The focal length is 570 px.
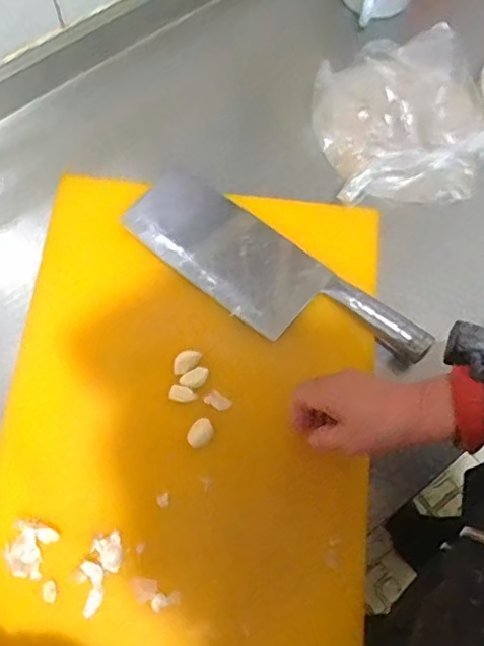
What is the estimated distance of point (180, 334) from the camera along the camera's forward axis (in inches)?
21.63

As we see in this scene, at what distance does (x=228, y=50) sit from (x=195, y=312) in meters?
0.358

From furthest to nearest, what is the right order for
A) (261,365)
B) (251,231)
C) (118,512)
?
(251,231)
(261,365)
(118,512)

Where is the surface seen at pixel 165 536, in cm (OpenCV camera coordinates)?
(-6.6, 18.7, 48.5)

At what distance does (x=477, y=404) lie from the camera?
377 millimetres

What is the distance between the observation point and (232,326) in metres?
0.554

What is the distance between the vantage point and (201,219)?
1.990 ft

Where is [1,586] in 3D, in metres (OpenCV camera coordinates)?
(-0.199, 0.218, 0.459)

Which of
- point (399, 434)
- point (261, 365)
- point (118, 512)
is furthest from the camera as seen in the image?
point (261, 365)

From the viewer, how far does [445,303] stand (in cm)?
58.4

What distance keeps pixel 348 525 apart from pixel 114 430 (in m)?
0.227

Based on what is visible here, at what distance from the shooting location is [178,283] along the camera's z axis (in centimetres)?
56.9

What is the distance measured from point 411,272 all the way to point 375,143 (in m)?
0.143

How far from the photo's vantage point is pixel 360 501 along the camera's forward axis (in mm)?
498

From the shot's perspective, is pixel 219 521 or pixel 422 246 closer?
pixel 219 521

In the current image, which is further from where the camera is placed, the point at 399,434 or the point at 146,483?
the point at 146,483

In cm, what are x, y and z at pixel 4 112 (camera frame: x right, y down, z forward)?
(-25.8, -22.8, 63.9)

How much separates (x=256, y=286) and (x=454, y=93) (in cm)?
30.7

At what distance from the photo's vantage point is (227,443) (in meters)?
0.514

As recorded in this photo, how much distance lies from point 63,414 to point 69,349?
62mm

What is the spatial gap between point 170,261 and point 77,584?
0.311 metres

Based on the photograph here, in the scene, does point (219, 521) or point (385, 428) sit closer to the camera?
point (385, 428)

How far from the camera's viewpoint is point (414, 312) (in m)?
0.583
